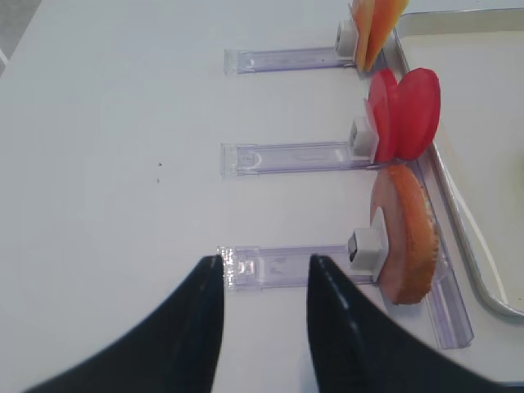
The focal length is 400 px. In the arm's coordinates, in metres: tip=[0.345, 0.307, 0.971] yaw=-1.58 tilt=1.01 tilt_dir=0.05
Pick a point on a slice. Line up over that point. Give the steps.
Slice: at (408, 270)
Going straight down, the gripper lands at: (286, 384)
Gap right in the image: about 0.078 m
Gap up in the image: about 0.049 m
Image right, in the arm's axes = (cos(yaw), sin(yaw)) = (cos(-1.58), sin(-1.58)) = (-0.009, -1.000)
Image up, in the arm's axes = (-sin(yaw), cos(yaw)) = (1.000, -0.009)
Move = gap right * image right + gap up * image up = 0.078 * (-0.009, -1.000) + 0.049 * (1.000, -0.009) = (0.048, -0.078) m
Goal = tip + move = (0.345, 0.307) + (0.048, -0.078) = (0.393, 0.229) m
Length of the move = sqrt(0.048^2 + (-0.078)^2) = 0.092 m
Lined up already (within 0.02 m)? 0.092 >= 0.02, so no
